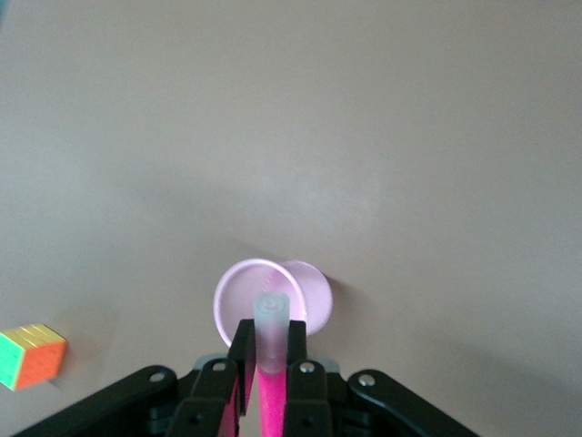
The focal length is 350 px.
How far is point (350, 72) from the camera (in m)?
0.390
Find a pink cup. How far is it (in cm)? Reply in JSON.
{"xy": [249, 278], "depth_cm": 34.8}
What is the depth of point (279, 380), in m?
0.162
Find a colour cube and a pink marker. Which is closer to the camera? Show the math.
Colour cube: at (31, 350), depth ≈ 47.5 cm
Pink marker: at (271, 305), depth ≈ 14.8 cm
Compare the depths: 14.8 < 47.5
Closer: pink marker
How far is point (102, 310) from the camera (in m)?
0.499
